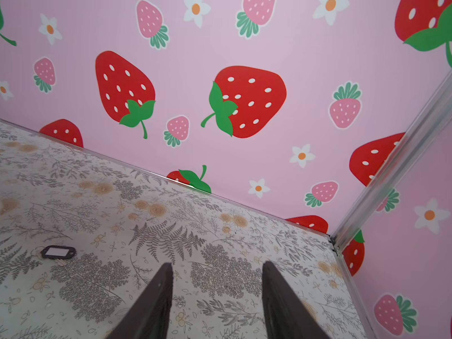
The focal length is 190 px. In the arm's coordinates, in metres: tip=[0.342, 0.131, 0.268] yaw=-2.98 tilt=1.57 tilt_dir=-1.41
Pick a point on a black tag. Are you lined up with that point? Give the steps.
Black tag: pixel (58, 252)
Spot straight below the gripper: below the image
Offset right in the image ≈ -0.213 m
Offset up in the image ≈ 0.168 m
Image right, in the arm's axes = (cos(yaw), sin(yaw)) = (cos(-2.98), sin(-2.98)) = (-0.987, -0.161)
Image up, in the arm's axes = (-sin(yaw), cos(yaw)) = (0.161, -0.987)
Move = offset right × image right + offset up × image up = -0.213 × (-0.987, -0.161) + 0.168 × (0.161, -0.987) = (0.237, -0.132) m
Target = tip + move = (0.342, 0.131) + (0.237, -0.132) = (0.579, -0.001) m
Length of the move = √(0.237² + (-0.132)²) = 0.271 m
Lined up (within 0.02 m)? 0.271 ≥ 0.02, so no
